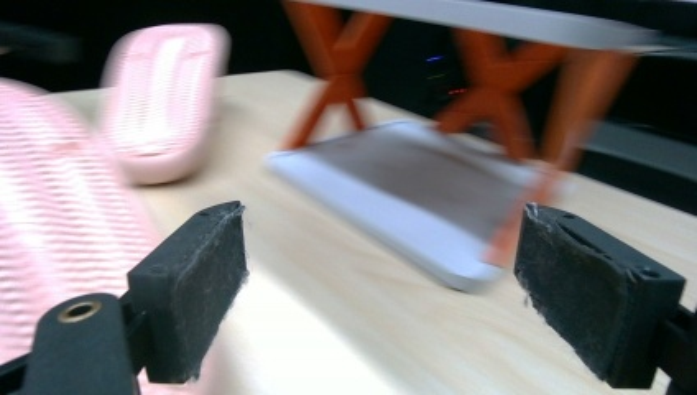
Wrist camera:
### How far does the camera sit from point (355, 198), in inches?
Depth: 12.7 in.

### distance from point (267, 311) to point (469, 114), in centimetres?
Looks like 36.4 cm.

